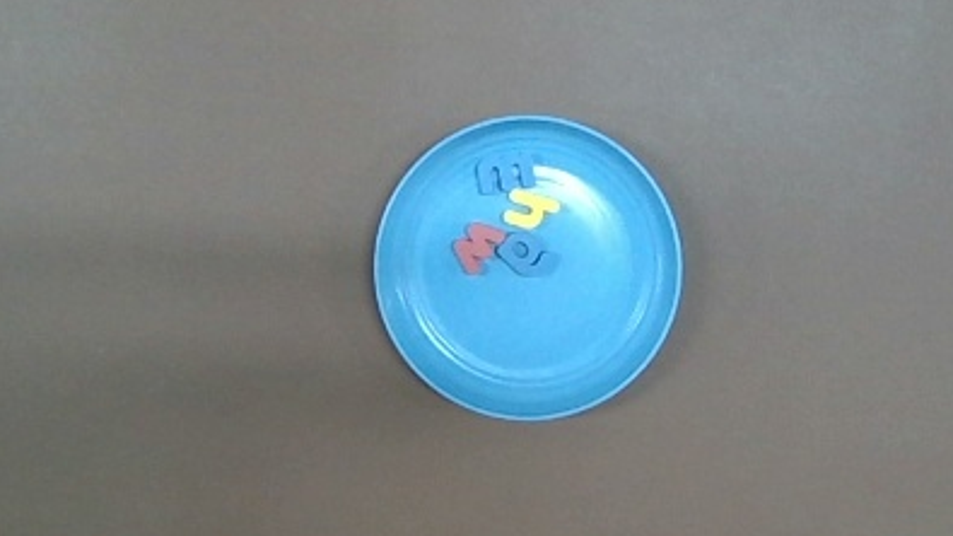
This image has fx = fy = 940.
Q1. Would the blue plate make it through a 86 mm-wide passage? True or false?
A1. false

